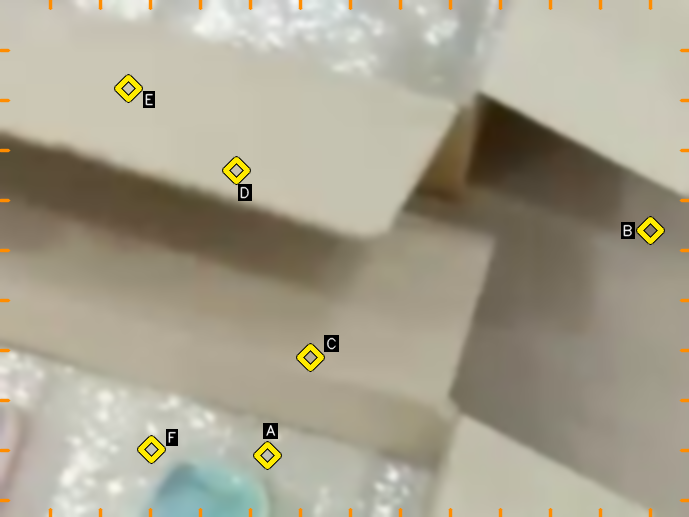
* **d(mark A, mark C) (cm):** 7.2
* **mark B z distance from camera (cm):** 53.1
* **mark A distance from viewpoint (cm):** 48.5
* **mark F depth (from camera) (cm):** 48.9
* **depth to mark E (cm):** 45.7
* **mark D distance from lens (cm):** 42.6
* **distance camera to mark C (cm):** 44.4
